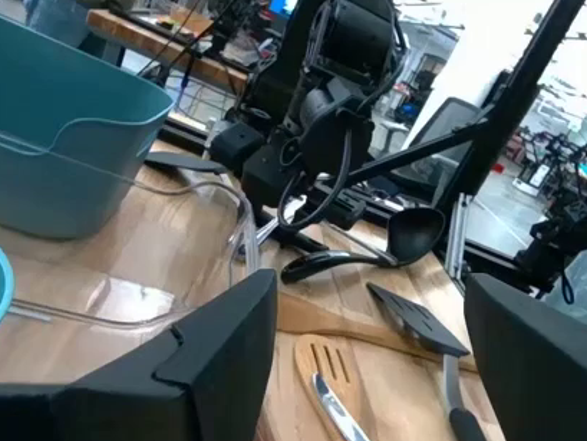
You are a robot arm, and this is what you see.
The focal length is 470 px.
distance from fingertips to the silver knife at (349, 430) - 243 mm
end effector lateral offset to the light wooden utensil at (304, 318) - 35 mm left
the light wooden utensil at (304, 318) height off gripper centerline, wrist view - 173 mm down
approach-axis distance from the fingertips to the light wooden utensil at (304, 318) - 269 mm
